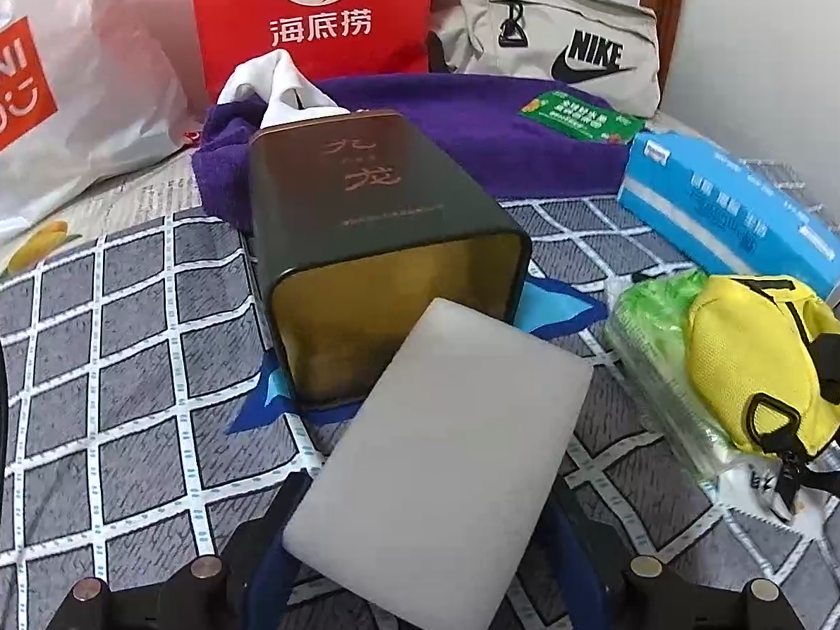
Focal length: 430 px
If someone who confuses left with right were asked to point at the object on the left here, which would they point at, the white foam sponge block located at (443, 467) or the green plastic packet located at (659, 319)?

The green plastic packet.

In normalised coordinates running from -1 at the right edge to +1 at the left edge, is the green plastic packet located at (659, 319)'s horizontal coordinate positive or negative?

Negative.

